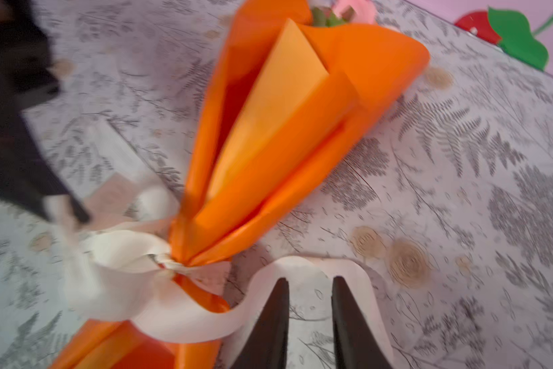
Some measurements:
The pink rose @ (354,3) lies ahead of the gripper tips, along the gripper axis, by two hundred thirty-nine millimetres.
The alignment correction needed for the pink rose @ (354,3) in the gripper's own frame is fifty-three millimetres to the right and one hundred twenty-three millimetres up.
